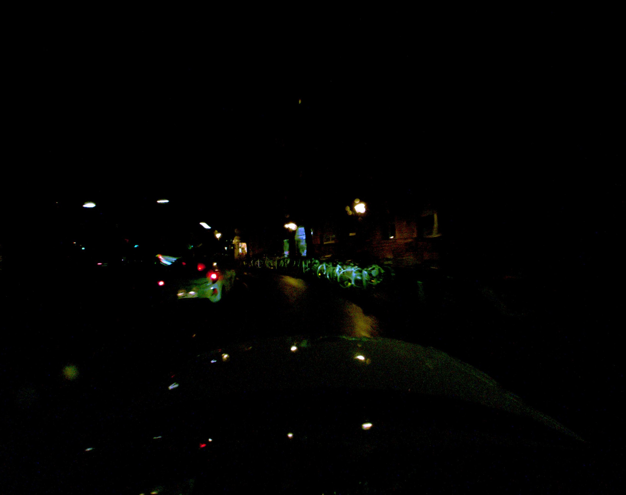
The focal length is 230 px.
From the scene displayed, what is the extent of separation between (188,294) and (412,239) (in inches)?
419

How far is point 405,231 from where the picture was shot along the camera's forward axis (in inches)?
516

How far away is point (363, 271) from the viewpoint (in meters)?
8.54

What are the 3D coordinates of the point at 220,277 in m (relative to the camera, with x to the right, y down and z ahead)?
(-2.63, 0.85, 6.38)

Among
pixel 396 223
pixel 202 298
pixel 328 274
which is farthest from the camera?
pixel 396 223

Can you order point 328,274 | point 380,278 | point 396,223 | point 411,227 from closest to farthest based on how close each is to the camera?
1. point 380,278
2. point 328,274
3. point 411,227
4. point 396,223

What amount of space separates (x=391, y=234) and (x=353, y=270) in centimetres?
716

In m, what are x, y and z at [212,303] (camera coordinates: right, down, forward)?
(-2.63, 1.42, 5.89)

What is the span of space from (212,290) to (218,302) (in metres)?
0.33

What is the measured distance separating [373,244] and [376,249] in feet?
1.16

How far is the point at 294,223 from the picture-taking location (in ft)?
77.6

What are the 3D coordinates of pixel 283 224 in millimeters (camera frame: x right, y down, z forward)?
(-3734, -2346, 25769)

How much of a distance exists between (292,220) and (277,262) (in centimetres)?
686

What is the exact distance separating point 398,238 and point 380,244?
1.54 metres

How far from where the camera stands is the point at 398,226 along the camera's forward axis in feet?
45.3

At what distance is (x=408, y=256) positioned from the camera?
12856 millimetres

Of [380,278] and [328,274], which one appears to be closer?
[380,278]

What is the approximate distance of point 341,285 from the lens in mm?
8888

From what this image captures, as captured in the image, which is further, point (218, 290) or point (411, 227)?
point (411, 227)

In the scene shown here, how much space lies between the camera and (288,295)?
780 centimetres

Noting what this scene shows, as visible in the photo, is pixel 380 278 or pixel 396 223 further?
pixel 396 223

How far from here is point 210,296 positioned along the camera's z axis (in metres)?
5.92

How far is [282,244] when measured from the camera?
2616cm
